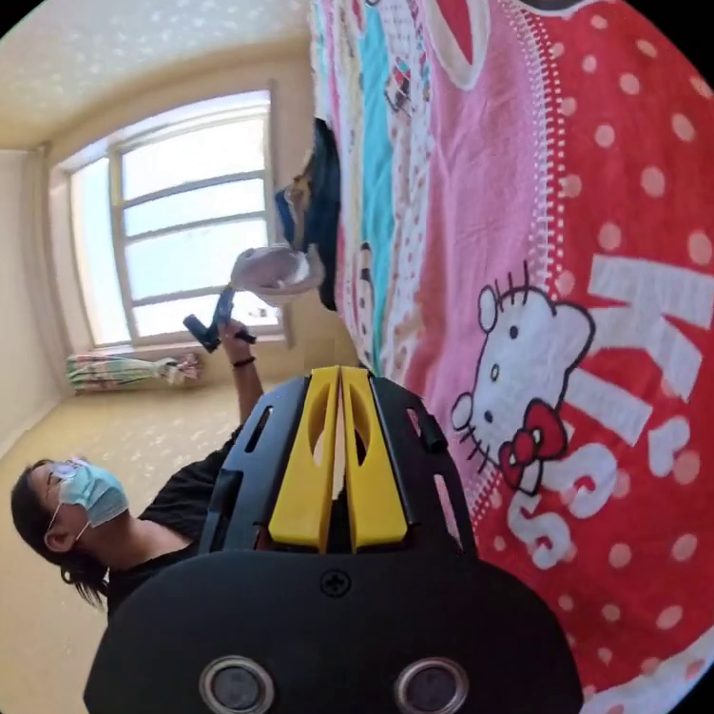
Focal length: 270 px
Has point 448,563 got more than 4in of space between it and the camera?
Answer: nope
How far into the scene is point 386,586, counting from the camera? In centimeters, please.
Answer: approx. 4.0cm
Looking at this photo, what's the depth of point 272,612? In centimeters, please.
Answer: approx. 3.4cm
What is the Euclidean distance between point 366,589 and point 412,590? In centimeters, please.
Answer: approx. 0.9cm
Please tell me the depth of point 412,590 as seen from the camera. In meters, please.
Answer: approx. 0.040m
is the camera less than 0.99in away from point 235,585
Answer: nope
